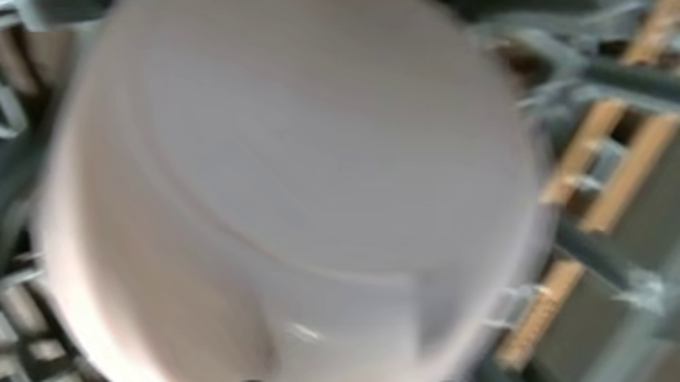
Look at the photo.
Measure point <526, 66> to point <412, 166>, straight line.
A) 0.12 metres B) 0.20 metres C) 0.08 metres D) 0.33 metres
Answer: A
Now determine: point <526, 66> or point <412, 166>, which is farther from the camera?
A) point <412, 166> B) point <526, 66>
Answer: B
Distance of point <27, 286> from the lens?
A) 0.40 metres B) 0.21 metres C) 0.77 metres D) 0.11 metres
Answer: B
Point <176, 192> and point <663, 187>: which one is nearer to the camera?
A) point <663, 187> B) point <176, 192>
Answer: B
